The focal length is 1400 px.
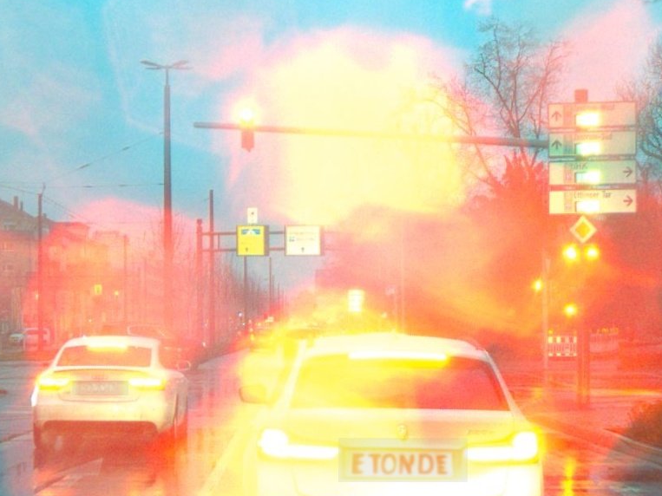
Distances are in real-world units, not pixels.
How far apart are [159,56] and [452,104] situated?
53.9 metres

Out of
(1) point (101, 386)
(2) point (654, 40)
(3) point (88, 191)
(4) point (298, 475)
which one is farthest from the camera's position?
(3) point (88, 191)

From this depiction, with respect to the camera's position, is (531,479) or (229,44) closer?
(531,479)

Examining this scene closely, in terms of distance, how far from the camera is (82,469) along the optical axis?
17.2 meters

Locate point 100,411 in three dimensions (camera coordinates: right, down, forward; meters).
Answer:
(-2.83, 1.91, 17.15)

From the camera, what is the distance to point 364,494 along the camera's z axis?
7513 mm

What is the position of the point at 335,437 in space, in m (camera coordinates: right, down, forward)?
(0.02, 0.97, 7.53)

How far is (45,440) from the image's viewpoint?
17.2 meters

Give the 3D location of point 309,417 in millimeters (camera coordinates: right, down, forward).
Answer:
(-118, 877, 7569)

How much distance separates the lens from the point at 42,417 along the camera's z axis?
1720 centimetres

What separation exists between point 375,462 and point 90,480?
1028 cm

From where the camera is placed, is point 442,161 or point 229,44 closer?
point 442,161

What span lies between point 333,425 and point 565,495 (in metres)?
1.31

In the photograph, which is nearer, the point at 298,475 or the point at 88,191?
the point at 298,475

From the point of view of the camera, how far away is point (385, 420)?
24.7 feet

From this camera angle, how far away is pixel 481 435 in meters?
7.56

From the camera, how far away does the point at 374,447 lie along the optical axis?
7.53 meters

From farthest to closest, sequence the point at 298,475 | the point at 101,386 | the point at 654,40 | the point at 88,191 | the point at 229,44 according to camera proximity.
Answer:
the point at 229,44 > the point at 88,191 > the point at 654,40 > the point at 101,386 > the point at 298,475

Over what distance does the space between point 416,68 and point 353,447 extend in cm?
2193

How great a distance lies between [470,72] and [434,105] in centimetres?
96

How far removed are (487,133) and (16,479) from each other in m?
14.7

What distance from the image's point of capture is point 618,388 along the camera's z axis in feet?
24.7

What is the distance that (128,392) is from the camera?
17.3 m
